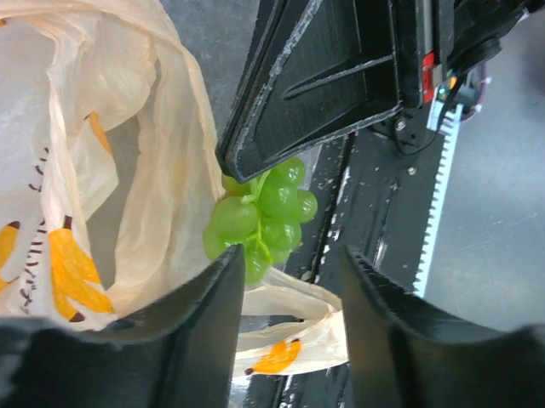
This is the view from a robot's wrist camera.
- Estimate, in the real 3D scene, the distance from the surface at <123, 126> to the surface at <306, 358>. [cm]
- about 26.8 cm
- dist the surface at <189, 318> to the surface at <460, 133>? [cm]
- about 46.0 cm
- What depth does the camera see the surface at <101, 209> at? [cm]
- about 34.8 cm
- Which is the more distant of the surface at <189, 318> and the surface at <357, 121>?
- the surface at <357, 121>
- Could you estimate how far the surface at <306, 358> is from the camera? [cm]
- about 27.2 cm
